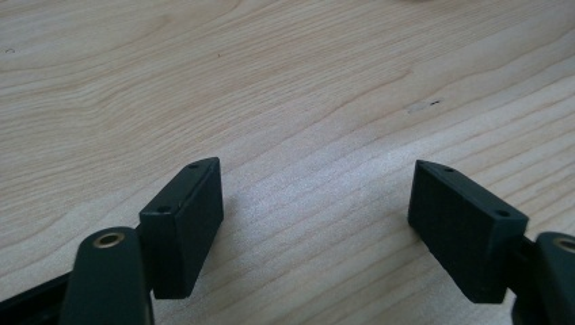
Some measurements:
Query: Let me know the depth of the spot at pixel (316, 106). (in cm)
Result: 13.2 cm
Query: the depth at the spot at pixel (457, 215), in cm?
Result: 6.9 cm
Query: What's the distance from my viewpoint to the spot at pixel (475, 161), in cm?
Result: 11.8 cm
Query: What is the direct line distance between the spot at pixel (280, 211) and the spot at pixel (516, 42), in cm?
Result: 15.3 cm
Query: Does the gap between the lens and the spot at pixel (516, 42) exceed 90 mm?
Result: yes
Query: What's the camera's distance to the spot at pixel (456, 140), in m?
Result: 0.123 m
